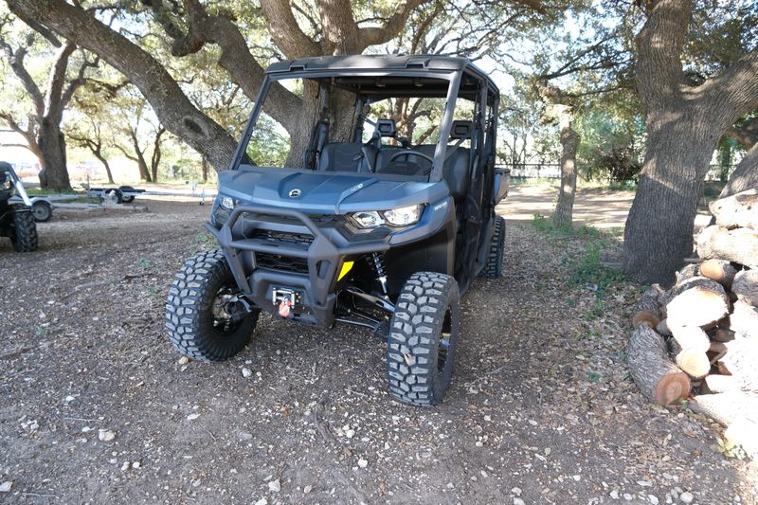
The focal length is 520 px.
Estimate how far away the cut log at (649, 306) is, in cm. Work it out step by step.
Edge pixels: (656, 284), (651, 327)
Real span ≈ 35.2 cm
Span in pixels = √((656 − 651)² + (327 − 284)²) = 43 px
Distance from the camera = focal length × real span / span in pixels = 520 × 35.2 / 43 = 425.7 cm
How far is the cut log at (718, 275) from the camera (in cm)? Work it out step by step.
Edge pixels: (699, 263), (733, 280)
Real span ≈ 27.6 cm
Span in pixels = √((733 − 699)² + (280 − 263)²) = 38 px
Distance from the camera = focal length × real span / span in pixels = 520 × 27.6 / 38 = 377.7 cm
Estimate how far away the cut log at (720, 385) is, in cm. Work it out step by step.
Edge pixels: (703, 385), (741, 385)
Real span ≈ 23.3 cm
Span in pixels = 741 − 703 = 38 px
Distance from the camera = focal length × real span / span in pixels = 520 × 23.3 / 38 = 318.8 cm
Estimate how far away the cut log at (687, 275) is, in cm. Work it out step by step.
Edge pixels: (675, 277), (698, 267)
Real span ≈ 20.3 cm
Span in pixels = √((698 − 675)² + (277 − 267)²) = 25 px
Distance from the camera = focal length × real span / span in pixels = 520 × 20.3 / 25 = 422.2 cm
